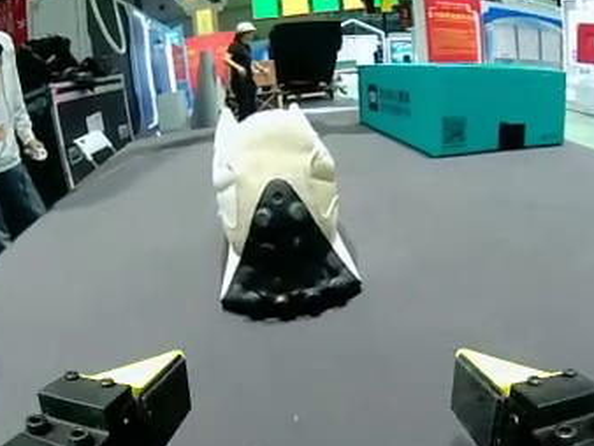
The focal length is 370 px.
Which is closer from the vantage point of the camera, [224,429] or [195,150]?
[224,429]

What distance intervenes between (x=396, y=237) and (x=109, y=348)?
0.792 ft

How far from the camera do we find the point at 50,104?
1.699 m

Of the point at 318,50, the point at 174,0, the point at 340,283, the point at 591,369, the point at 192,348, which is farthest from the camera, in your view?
the point at 174,0

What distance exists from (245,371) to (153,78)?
6.781m

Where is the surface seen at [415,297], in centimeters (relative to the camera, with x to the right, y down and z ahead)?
(7.8, 4.9, 23.3)

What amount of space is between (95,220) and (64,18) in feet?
17.049

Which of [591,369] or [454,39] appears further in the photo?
[454,39]

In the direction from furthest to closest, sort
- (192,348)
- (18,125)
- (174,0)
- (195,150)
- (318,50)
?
1. (174,0)
2. (318,50)
3. (18,125)
4. (195,150)
5. (192,348)

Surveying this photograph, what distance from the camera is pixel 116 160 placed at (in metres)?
0.796

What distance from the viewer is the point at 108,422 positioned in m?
0.067

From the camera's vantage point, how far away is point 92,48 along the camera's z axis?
415.1 cm

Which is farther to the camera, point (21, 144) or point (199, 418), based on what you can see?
point (21, 144)

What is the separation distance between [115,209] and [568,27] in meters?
7.867

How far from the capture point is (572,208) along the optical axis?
0.319 meters

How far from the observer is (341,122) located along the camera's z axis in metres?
0.893

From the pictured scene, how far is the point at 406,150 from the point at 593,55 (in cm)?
683.0

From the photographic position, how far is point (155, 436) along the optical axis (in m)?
0.090

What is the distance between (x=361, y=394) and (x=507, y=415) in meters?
0.104

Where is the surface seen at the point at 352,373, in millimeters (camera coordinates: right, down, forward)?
(28, 78, 181)

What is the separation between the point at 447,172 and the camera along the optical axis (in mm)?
460

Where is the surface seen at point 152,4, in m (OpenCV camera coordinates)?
(-2.839, -4.164, 5.863)

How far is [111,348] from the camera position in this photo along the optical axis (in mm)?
213
